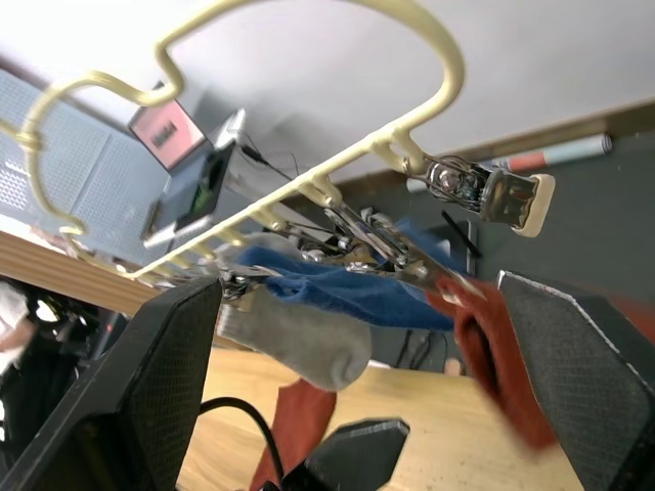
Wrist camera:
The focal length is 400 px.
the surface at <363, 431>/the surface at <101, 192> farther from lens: surface at <101, 192>
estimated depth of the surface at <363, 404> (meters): 0.403
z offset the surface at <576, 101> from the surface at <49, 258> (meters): 0.447
